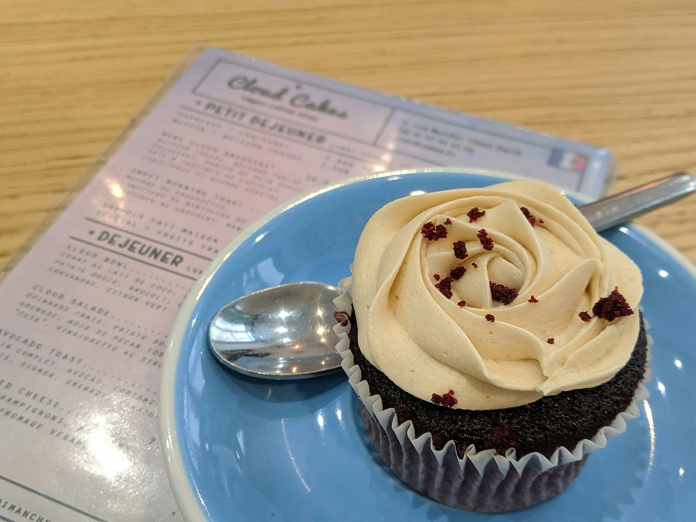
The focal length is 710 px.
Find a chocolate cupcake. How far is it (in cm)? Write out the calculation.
Location: (490, 342)
Edges: (468, 189), (518, 506)
Apparent size = sqrt((518 - 468)^2 + (506 - 189)^2) = 321 px
Physical size: about 7.2 cm
Depth = focal length * physical size / apparent size = 710 * 7.2 / 321 = 15.9 cm
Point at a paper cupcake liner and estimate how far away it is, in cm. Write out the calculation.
Location: (475, 466)
Edges: (364, 422), (575, 474)
Apparent size = sqrt((575 - 364)^2 + (474 - 422)^2) = 217 px
Physical size: about 5.1 cm
Depth = focal length * physical size / apparent size = 710 * 5.1 / 217 = 16.7 cm
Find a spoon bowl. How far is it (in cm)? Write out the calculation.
Location: (279, 331)
Edges: (209, 341), (335, 323)
Apparent size = sqrt((335 - 209)^2 + (341 - 323)^2) = 127 px
Physical size: about 3.3 cm
Depth = focal length * physical size / apparent size = 710 * 3.3 / 127 = 18.4 cm
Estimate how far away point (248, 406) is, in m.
0.179
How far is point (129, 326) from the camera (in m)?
0.202
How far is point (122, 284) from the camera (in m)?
0.211
